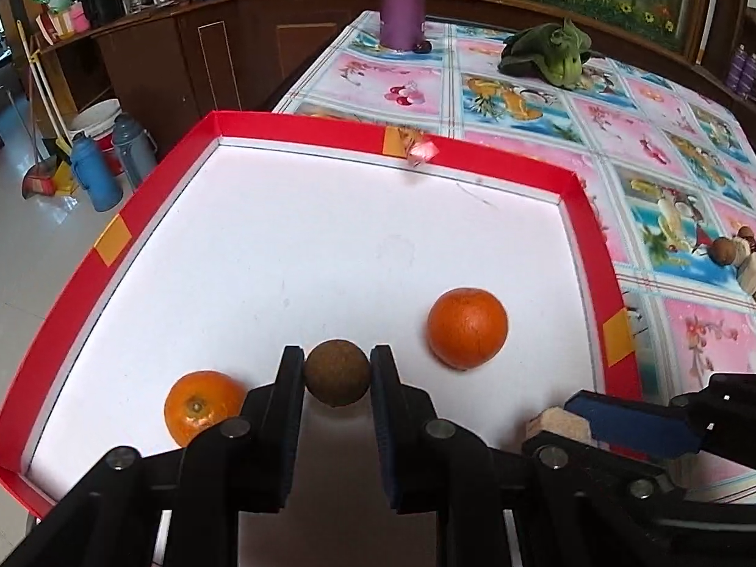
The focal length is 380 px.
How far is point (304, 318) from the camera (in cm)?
16.3
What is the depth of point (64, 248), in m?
1.25
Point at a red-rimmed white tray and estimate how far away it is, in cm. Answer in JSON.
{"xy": [271, 232], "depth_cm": 19.7}
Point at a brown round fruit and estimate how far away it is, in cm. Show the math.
Position in the image: (336, 367)
Endpoints: (336, 339), (336, 406)
Span in pixels = 406 - 339 = 67 px
Physical span ≈ 2.0 cm
Distance from the camera = focal length × physical span / span in pixels = 380 × 2.0 / 67 = 11.3 cm
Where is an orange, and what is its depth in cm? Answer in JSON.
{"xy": [468, 320], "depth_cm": 12.9}
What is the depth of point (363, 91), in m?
0.33
